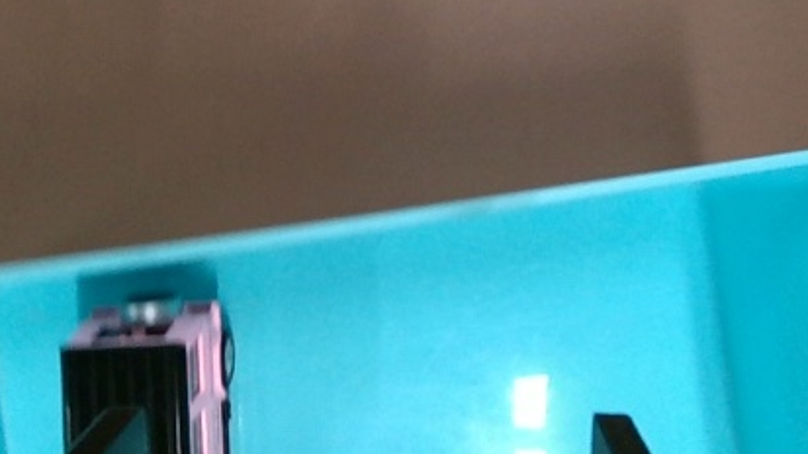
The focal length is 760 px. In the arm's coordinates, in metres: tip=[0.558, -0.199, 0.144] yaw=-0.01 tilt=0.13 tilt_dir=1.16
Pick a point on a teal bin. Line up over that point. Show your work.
Teal bin: pixel (431, 351)
Going straight down, the gripper lands at: (378, 299)
Error right in the picture ≈ 0.021 m
Error up in the picture ≈ -0.023 m
Picture right, in the arm's axes = (cos(yaw), sin(yaw)) = (cos(-0.01), sin(-0.01)) = (1.000, -0.010)
Picture up, in the arm's axes = (-sin(yaw), cos(yaw)) = (0.010, 1.000)
Move = error right · picture right + error up · picture up = 0.021 · (1.000, -0.010) + (-0.023) · (0.010, 1.000) = (0.021, -0.023) m
Goal = tip + move = (0.558, -0.199) + (0.021, -0.023) = (0.579, -0.222) m
Length of the move = √(0.021² + (-0.023)²) = 0.031 m
Lined up already (within 0.02 m)? 0.031 ≥ 0.02, so no
